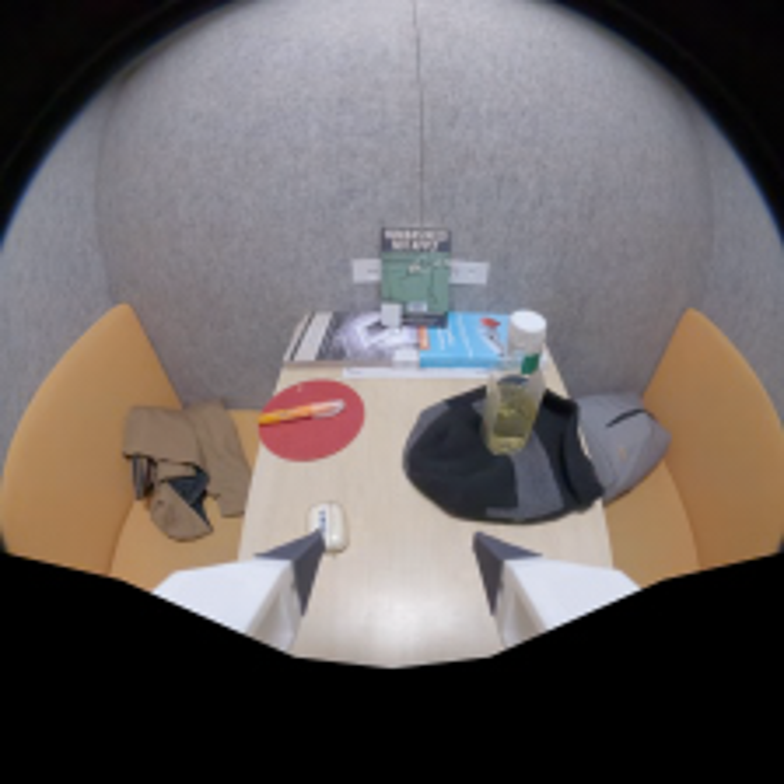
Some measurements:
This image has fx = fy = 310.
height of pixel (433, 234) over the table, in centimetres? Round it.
21
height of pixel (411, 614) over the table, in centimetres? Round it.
0
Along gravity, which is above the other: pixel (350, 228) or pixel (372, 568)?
pixel (350, 228)
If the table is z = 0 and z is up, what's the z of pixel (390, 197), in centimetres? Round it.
29
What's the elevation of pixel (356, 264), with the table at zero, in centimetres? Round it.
14
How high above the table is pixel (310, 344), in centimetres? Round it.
2
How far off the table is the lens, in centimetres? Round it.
34
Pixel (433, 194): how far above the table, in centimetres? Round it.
30
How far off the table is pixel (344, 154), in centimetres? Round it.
39
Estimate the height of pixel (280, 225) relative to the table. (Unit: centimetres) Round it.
25
